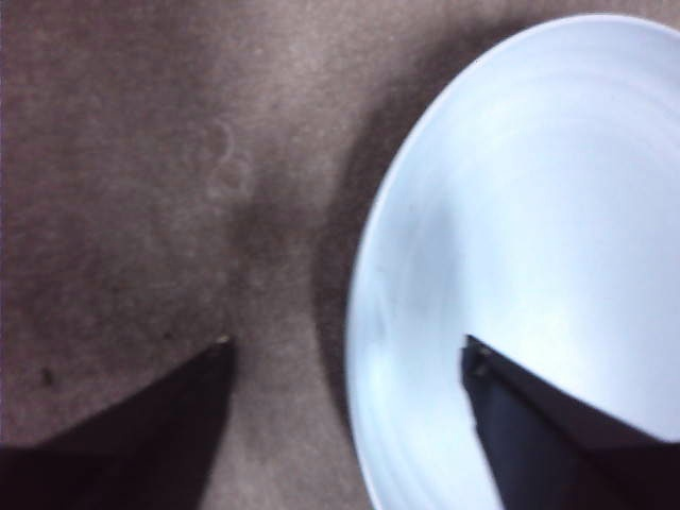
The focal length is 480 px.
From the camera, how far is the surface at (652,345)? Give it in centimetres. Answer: 19.2 centimetres
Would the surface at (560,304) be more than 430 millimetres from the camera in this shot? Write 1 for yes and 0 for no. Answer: 0
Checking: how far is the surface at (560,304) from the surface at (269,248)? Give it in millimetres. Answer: 109 millimetres
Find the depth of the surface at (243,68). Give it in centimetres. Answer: 14.5 centimetres
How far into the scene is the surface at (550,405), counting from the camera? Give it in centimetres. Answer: 9.2 centimetres
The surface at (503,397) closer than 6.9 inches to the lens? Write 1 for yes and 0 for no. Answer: 1
